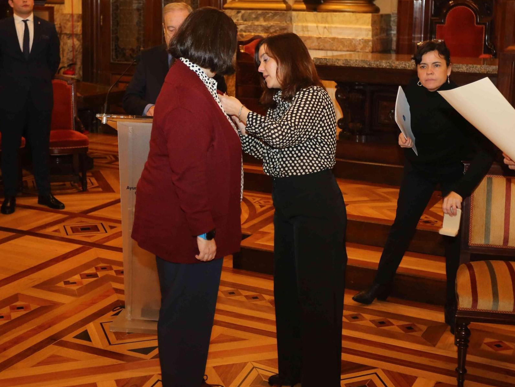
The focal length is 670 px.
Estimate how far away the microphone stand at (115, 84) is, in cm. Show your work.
Endpoints: (134, 59), (102, 112)
Physical size ≈ 28.1 cm
Size in the image = √((134 − 102)² + (112 − 59)²) = 62 px
Distance = focal length × physical size ÷ size in the image = 670 × 28.1 ÷ 62 = 303.7 cm
